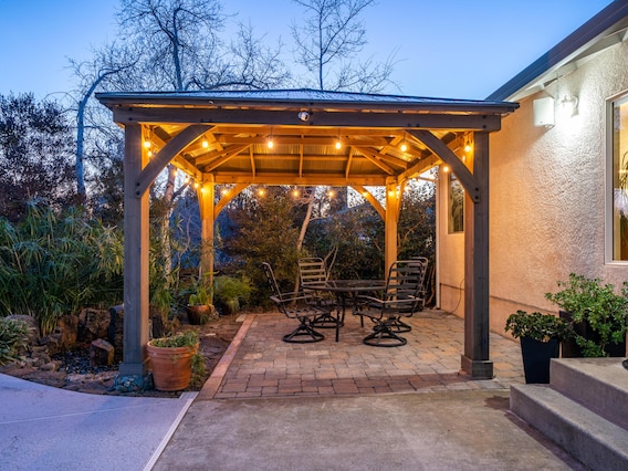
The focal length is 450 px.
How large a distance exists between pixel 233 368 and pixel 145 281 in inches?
48.6

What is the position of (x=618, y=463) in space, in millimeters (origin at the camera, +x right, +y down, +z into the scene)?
(1492, 1118, 2218)

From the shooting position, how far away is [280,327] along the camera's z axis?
6.90 metres

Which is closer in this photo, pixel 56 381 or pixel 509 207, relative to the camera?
pixel 56 381

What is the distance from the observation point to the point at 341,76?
1178 cm

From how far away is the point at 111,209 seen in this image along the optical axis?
916cm

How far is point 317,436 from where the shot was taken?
2.87 metres

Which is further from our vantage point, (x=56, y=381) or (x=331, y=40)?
(x=331, y=40)

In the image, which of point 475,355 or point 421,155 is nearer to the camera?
point 475,355

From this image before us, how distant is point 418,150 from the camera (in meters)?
6.54

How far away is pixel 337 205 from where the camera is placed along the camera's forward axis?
1162 cm

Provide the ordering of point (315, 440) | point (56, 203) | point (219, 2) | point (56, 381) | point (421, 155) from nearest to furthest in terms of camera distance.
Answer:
point (315, 440)
point (56, 381)
point (421, 155)
point (56, 203)
point (219, 2)

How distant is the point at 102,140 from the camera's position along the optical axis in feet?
36.6

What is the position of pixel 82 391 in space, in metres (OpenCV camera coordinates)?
(-1.93, 1.30, 3.77)

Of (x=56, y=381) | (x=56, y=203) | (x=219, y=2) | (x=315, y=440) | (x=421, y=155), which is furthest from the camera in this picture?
(x=219, y=2)

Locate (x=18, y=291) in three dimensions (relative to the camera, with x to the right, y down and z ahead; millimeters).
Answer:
(-3320, 626, 5083)

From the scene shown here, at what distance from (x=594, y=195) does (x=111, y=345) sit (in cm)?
508

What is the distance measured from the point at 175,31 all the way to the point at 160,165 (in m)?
7.98

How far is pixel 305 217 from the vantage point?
34.2 ft

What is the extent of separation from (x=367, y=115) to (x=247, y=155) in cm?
371

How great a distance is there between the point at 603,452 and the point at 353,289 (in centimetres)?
351

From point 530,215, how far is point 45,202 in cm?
775

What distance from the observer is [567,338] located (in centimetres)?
364
